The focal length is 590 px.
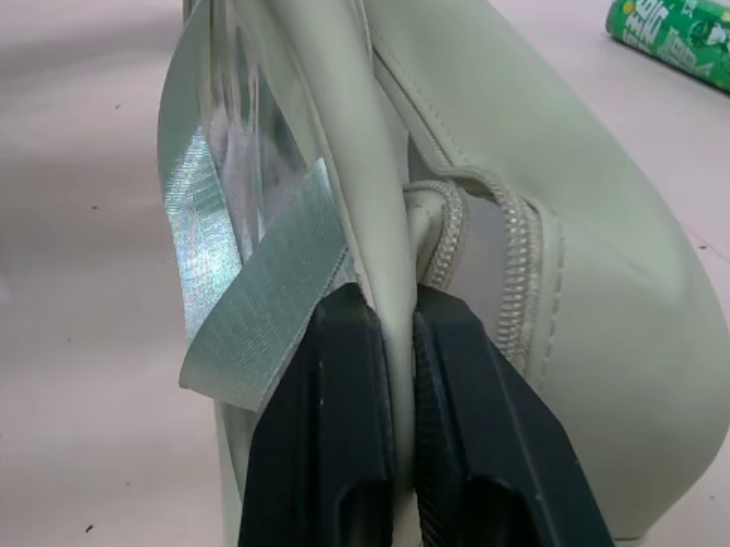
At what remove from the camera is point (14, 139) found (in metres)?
0.319

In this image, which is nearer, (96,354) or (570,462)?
(570,462)

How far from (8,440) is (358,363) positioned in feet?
0.636

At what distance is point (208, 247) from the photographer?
19.2cm

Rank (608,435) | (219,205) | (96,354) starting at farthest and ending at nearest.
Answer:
(96,354)
(219,205)
(608,435)

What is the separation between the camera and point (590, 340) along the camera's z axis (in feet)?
0.305

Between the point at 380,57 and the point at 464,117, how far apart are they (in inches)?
0.96

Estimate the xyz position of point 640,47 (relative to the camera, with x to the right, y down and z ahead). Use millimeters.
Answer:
(237, -195, 510)

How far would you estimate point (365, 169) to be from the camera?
0.302 ft

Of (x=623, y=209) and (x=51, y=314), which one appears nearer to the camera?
(x=623, y=209)

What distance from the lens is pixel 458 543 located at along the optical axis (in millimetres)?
66

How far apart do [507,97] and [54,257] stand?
227 millimetres

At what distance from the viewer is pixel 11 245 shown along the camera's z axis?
26.7 centimetres

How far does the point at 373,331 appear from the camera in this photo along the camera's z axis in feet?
0.249

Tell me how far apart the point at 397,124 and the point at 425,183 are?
0.080 feet

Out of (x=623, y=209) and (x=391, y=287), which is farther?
(x=623, y=209)

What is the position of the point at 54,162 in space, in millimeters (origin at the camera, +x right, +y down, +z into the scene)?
(-170, -61, 311)

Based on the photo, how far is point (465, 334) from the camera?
0.077 metres

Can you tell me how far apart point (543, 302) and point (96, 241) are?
9.65 inches

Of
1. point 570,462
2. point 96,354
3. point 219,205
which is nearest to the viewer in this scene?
point 570,462

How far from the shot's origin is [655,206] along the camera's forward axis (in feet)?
0.372

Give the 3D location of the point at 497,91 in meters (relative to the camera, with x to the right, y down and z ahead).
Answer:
(0.028, -0.038, 0.124)

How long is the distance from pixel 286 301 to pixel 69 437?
0.501 feet
